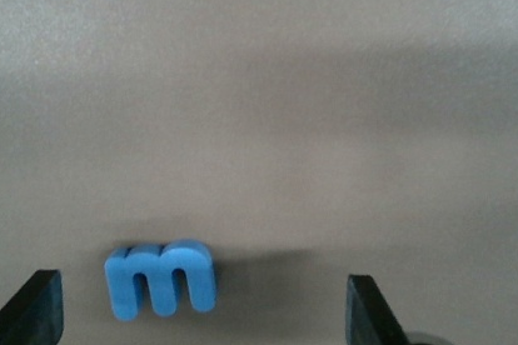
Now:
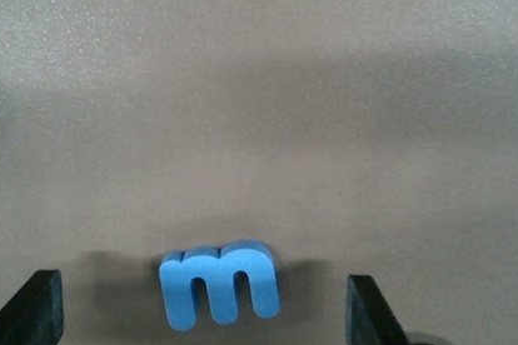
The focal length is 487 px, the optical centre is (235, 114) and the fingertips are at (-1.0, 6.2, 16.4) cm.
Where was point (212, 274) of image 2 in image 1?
[152, 270]
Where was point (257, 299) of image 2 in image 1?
[194, 294]
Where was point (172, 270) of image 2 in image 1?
[116, 266]
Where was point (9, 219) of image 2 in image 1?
out of view
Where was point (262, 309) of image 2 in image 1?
[198, 303]
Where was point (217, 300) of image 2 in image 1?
[157, 294]
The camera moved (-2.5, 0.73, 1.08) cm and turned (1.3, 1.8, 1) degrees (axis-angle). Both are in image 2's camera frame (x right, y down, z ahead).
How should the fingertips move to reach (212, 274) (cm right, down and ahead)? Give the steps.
Same point in image 1: (152, 270)
Lens distortion: small
Without the rotation = (152, 270) rotated by (-1.3, -1.8, -1) degrees = (138, 285)
Shift in x = 138 - 212 = -74 px
Pixels from centre = 138 - 235 = -97 px
Depth = (focal length · move right - pixels from centre · move ahead) / shift = (487 · (-2.5) - (-97) · 1.08) / (-74) = (-1217.5 - (-104.76)) / (-74) = -1112.74 / (-74) = 15.0 cm
Right of the camera = (x - centre x) · depth / focal length = (212 - 235) · 15.0 / 487 = -0.7 cm
Down from the camera = (y - centre y) · depth / focal length = (274 - 114) · 15.0 / 487 = 4.9 cm
Offset = (right, down, depth) - fingertips = (-0.7, 4.9, 15.0) - (-1.0, 6.2, 16.4) = (0.3, -1.3, -1.4) cm
Would closing now pinch that exact spot? maybe
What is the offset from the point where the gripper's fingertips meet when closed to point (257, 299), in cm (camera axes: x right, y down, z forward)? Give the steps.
Same point in image 1: (194, 294)
Lens distortion: small
Without the rotation = (194, 294) rotated by (-1.3, -1.8, -1) degrees = (181, 308)
Shift in x = 181 - 257 = -76 px
Pixels from centre = 181 - 235 = -54 px
Depth = (focal length · move right - pixels from centre · move ahead) / shift = (487 · (-2.5) - (-54) · 1.08) / (-76) = (-1217.5 - (-58.32)) / (-76) = -1159.18 / (-76) = 15.3 cm
Right of the camera = (x - centre x) · depth / focal length = (257 - 235) · 15.3 / 487 = 0.7 cm
Down from the camera = (y - centre y) · depth / focal length = (299 - 114) · 15.3 / 487 = 5.8 cm
Offset = (right, down, depth) - fingertips = (0.7, 5.8, 15.3) - (-1.0, 6.2, 16.4) = (1.7, -0.4, -1.1) cm
Would closing now pinch that exact spot? yes
